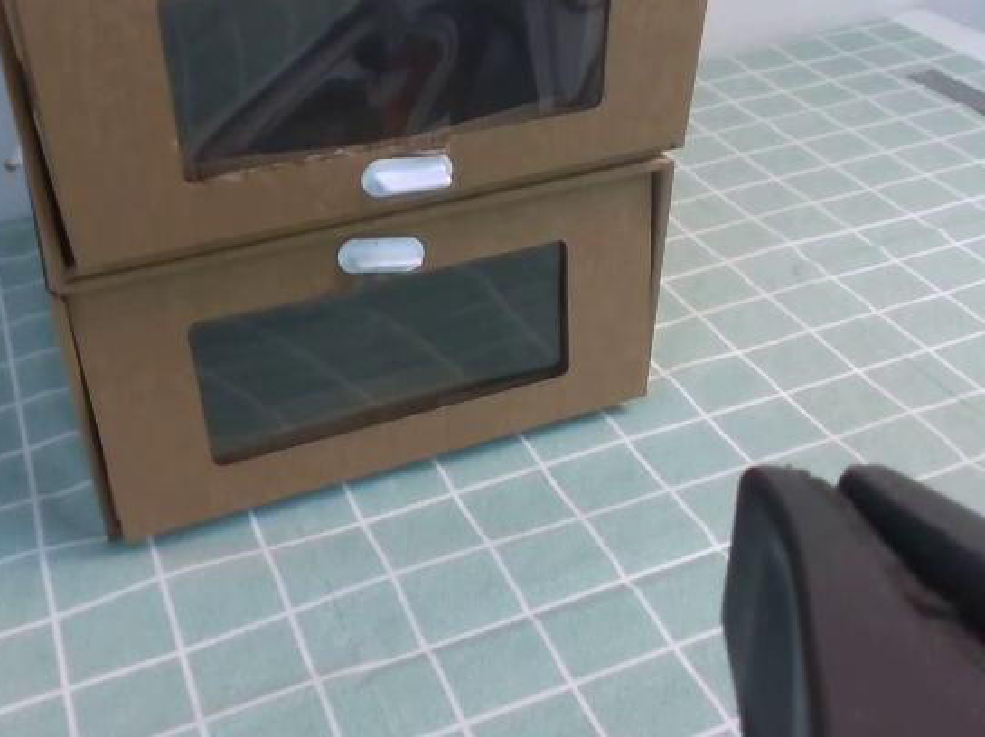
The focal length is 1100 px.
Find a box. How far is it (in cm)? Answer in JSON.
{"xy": [252, 55], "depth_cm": 39.5}
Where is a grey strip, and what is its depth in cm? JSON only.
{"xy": [938, 82], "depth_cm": 88.8}
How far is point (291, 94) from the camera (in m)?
0.409
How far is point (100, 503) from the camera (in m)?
0.491
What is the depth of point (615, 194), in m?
0.497
